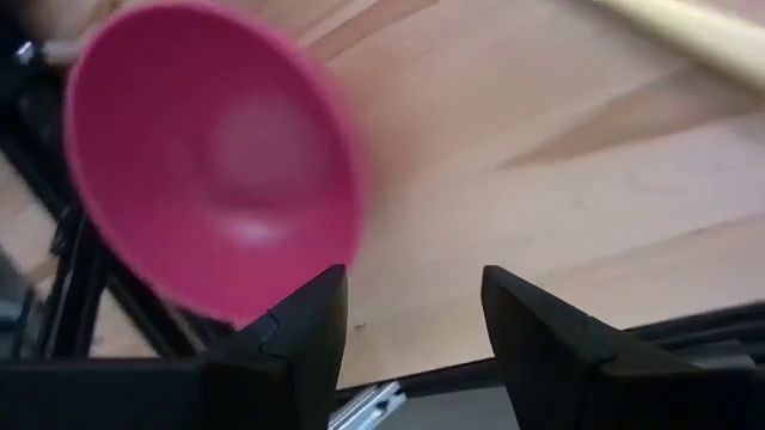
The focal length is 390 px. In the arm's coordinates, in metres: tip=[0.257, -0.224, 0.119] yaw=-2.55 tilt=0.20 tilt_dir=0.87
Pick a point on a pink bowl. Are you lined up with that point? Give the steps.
Pink bowl: pixel (213, 159)
Going straight down, the gripper lands at: (445, 168)
Offset right in the picture ≈ -0.141 m
Offset up in the picture ≈ 0.001 m
Picture right, in the arm's axes = (cos(yaw), sin(yaw)) = (cos(-2.55), sin(-2.55)) = (-0.830, -0.558)
Picture up, in the arm's axes = (-sin(yaw), cos(yaw)) = (0.558, -0.830)
Move = offset right · picture right + offset up · picture up = -0.141 · (-0.830, -0.558) + 0.001 · (0.558, -0.830) = (0.118, 0.078) m
New position = tip + move = (0.257, -0.224) + (0.118, 0.078) = (0.375, -0.146) m
Distance to move = √(0.118² + 0.078²) = 0.141 m
Lined up (within 0.02 m)? 0.141 ≥ 0.02, so no
